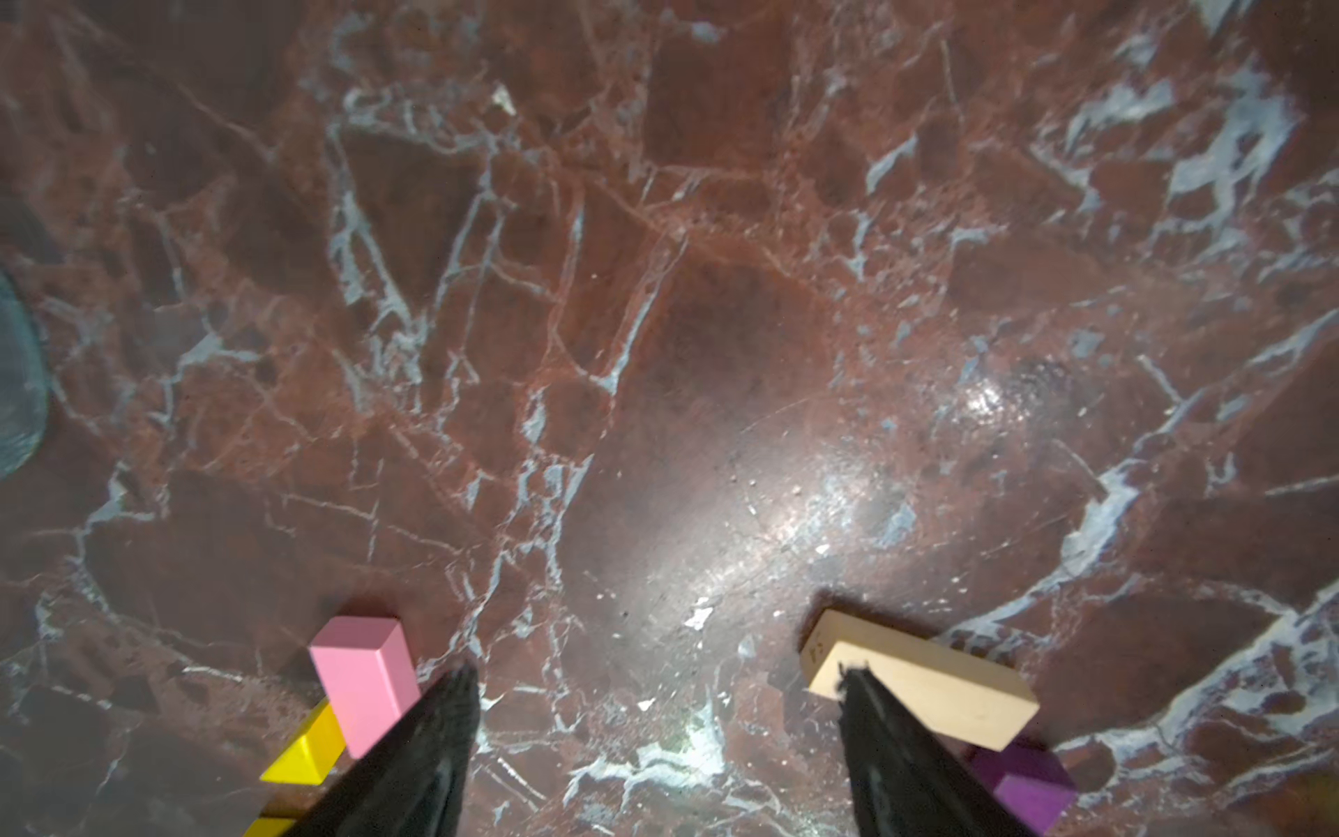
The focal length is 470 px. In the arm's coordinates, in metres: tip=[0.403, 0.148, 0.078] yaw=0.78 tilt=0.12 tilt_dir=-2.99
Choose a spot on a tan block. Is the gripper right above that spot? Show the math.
Tan block: at (964, 695)
Going straight down, the gripper lands at: (682, 489)
Error right in the image ≈ 0.102 m
Error up in the image ≈ -0.063 m
Image right, in the arm's axes = (cos(yaw), sin(yaw)) = (cos(0.78), sin(0.78)) = (0.711, 0.703)
Image up, in the arm's axes = (-sin(yaw), cos(yaw)) = (-0.703, 0.711)
Move = error right · image right + error up · image up = 0.102 · (0.711, 0.703) + (-0.063) · (-0.703, 0.711) = (0.117, 0.027) m
Goal = tip + move = (0.403, 0.148) + (0.117, 0.027) = (0.520, 0.175) m
Distance to move = √(0.117² + 0.027²) = 0.120 m
Lined up (within 0.02 m)? 0.120 ≥ 0.02, so no
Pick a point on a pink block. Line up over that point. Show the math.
Pink block: at (360, 652)
Going straight down, the gripper lands at: (682, 489)
Error right in the image ≈ -0.123 m
Error up in the image ≈ -0.066 m
Image right, in the arm's axes = (cos(yaw), sin(yaw)) = (cos(0.78), sin(0.78)) = (0.711, 0.703)
Image up, in the arm's axes = (-sin(yaw), cos(yaw)) = (-0.703, 0.711)
Move = error right · image right + error up · image up = -0.123 · (0.711, 0.703) + (-0.066) · (-0.703, 0.711) = (-0.041, -0.133) m
Goal = tip + move = (0.403, 0.148) + (-0.041, -0.133) = (0.362, 0.015) m
Distance to move = √((-0.041)² + (-0.133)²) = 0.139 m
Already lined up (within 0.02 m)? 0.139 ≥ 0.02, so no
